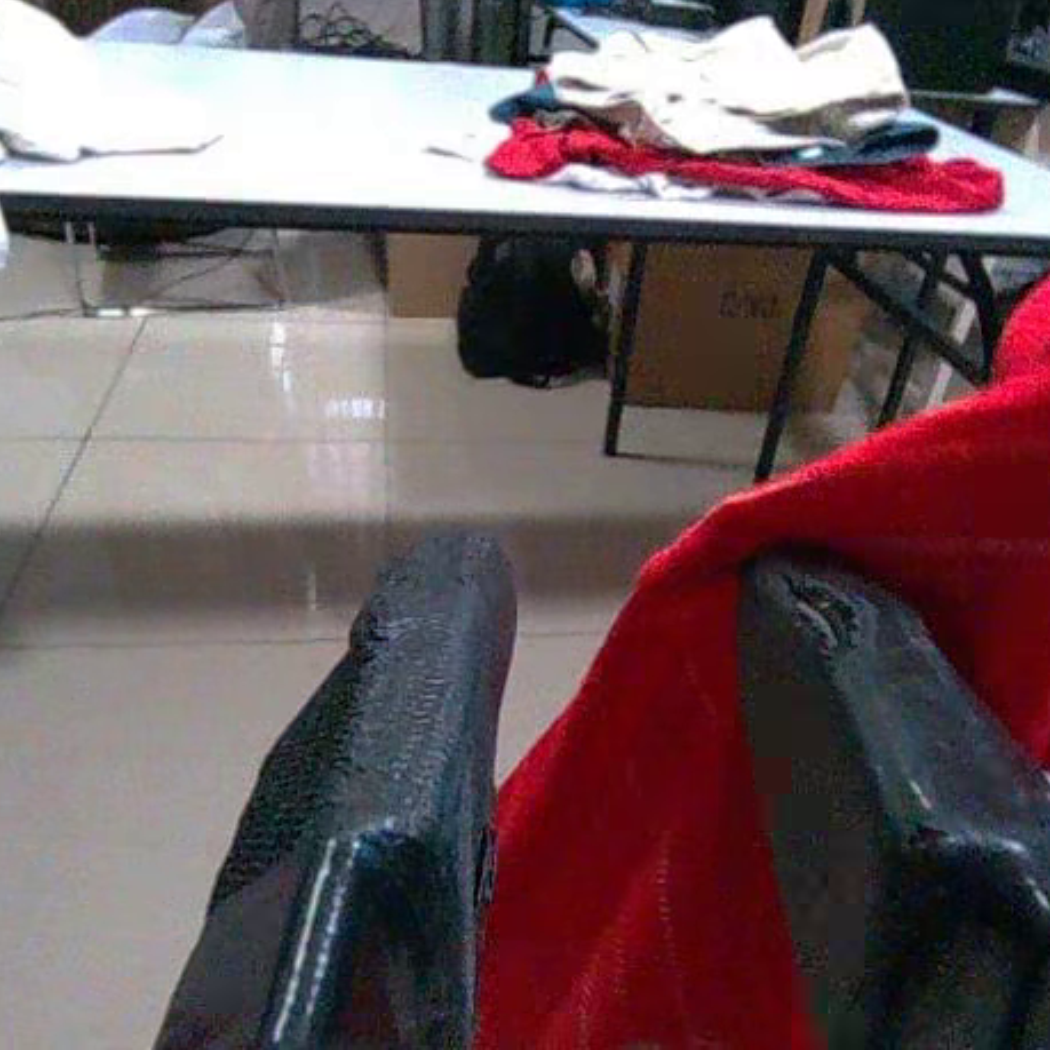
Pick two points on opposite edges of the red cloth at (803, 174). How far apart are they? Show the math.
True size ≈ 49.9 cm
Edge pixels: (496, 147), (1002, 192)
Apparent size = √((1002 - 496)² + (192 - 147)²) = 508 px
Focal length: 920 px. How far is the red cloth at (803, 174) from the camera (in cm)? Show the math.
Depth = focal length · true size / apparent size = 920 · 49.9 / 508 = 90.4 cm
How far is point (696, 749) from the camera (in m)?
0.102
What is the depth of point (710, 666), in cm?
9.7
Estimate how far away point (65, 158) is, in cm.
76.9
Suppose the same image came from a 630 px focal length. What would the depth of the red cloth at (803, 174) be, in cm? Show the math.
Depth = focal length · true size / apparent size = 630 · 49.9 / 508 = 61.9 cm
